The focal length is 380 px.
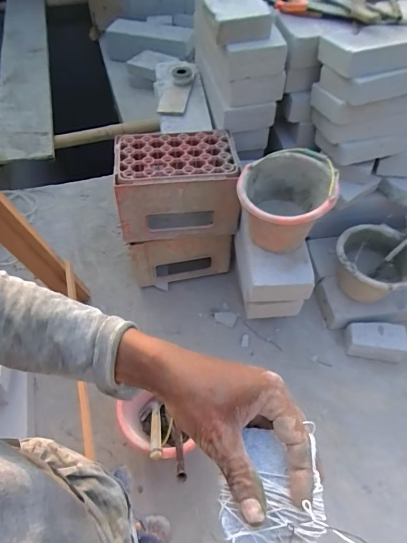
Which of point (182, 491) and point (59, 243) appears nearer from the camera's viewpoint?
point (182, 491)

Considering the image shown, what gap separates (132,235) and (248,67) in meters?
0.72

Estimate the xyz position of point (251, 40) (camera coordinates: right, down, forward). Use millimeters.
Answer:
(156, -761, 1274)

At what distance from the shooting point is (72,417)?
4.628ft

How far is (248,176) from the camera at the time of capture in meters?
1.23

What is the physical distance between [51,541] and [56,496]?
38mm

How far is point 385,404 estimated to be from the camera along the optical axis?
1.41 metres

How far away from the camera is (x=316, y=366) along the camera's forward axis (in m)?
1.51

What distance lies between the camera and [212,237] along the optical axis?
1.50 m

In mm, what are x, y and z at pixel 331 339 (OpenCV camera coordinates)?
(522, 279, 1579)

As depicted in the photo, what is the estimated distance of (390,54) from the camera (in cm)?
123.0

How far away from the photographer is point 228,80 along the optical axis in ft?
4.60

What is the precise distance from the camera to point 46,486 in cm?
31.7

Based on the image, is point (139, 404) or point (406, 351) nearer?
point (139, 404)

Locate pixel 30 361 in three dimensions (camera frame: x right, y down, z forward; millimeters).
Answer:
(-156, 81, 335)

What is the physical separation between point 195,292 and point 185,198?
1.558 ft

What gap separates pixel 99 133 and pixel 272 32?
53.85 inches

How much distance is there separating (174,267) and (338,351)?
0.75 meters

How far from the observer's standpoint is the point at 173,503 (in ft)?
4.03

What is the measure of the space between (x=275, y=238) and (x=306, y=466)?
982mm

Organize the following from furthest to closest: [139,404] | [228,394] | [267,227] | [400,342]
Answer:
[400,342] → [139,404] → [267,227] → [228,394]

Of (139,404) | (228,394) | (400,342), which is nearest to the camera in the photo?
(228,394)
